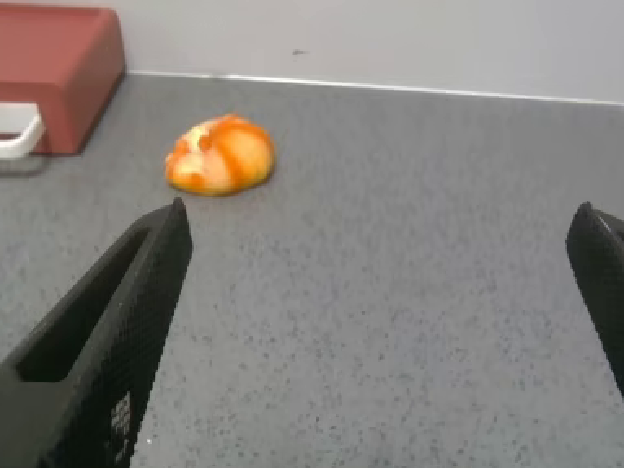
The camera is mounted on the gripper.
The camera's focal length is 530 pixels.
pixel [450, 176] distance from lens - 21.7 inches
closer one (pixel [321, 284], pixel [487, 211]) - pixel [321, 284]
pixel [579, 353] camera range - 14.8 inches
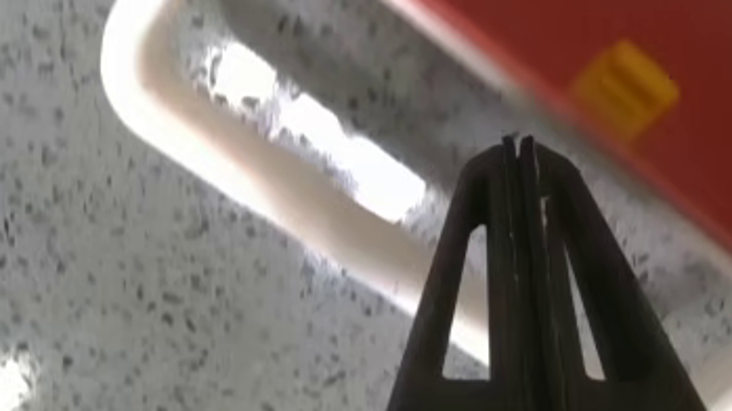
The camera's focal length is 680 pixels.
pixel [145, 407] distance from lens - 8.2 inches
closer one (pixel [475, 187], pixel [38, 97]) - pixel [475, 187]
pixel [716, 38] camera range - 5.8 inches
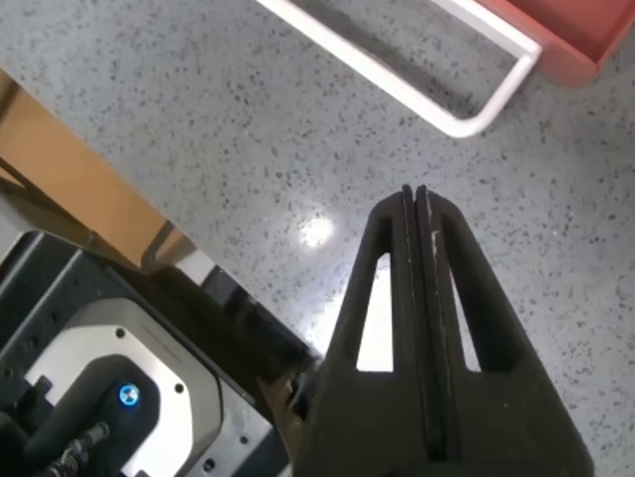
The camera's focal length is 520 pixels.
pixel [496, 242] distance from lens - 11.0 inches
closer one (pixel [371, 429], pixel [528, 156]) - pixel [371, 429]
pixel [208, 375] camera range - 15.7 inches
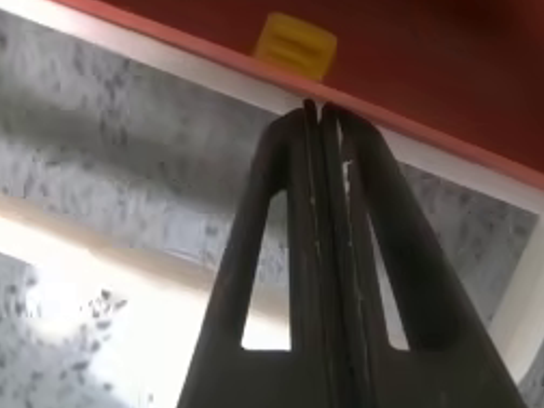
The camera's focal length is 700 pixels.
pixel [214, 195] distance from lens - 7.5 inches
closer one (pixel [409, 70], pixel [331, 171]) - pixel [331, 171]
pixel [473, 96] camera range - 6.5 inches
